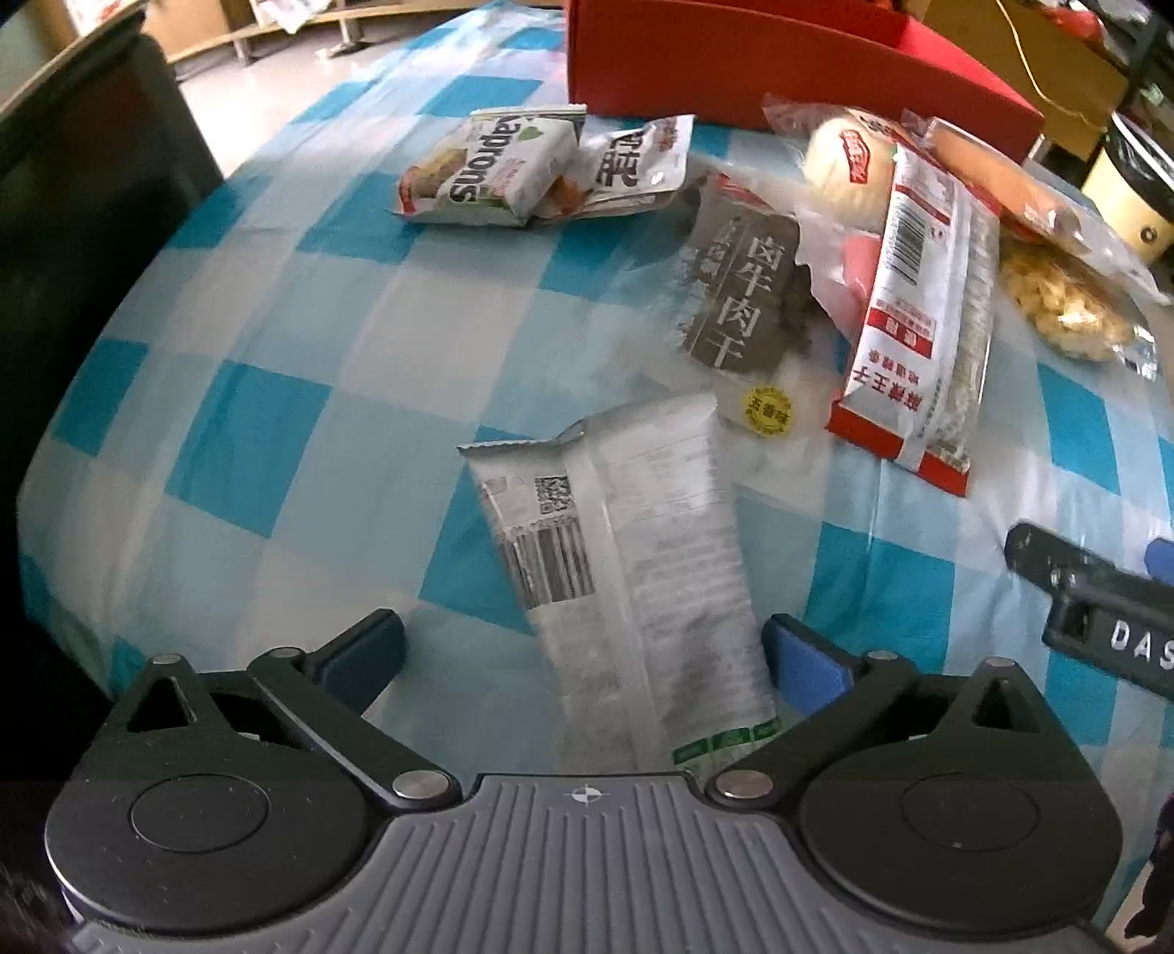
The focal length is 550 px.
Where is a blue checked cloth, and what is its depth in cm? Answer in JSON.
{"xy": [246, 475], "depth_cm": 16.2}
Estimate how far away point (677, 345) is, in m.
0.17
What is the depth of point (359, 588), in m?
0.15
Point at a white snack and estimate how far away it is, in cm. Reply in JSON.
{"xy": [609, 518], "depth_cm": 13.9}
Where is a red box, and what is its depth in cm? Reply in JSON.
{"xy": [637, 57], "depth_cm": 19.7}
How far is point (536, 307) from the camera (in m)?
0.18
